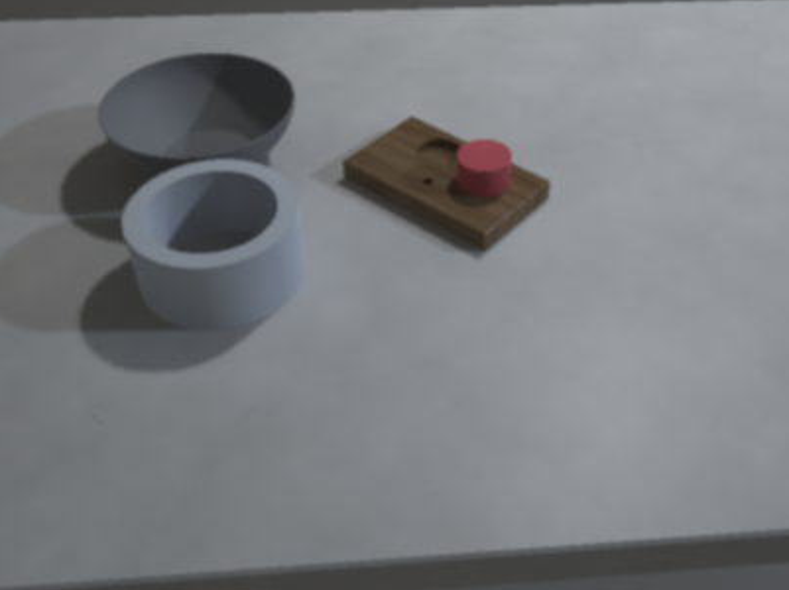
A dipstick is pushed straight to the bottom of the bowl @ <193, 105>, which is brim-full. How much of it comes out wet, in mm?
43 mm
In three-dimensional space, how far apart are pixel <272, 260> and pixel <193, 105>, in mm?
207 mm
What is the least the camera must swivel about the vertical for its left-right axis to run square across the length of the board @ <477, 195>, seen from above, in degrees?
47°
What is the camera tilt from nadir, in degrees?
46°
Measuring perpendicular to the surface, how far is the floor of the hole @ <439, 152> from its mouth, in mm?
6 mm
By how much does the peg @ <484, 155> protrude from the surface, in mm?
20 mm
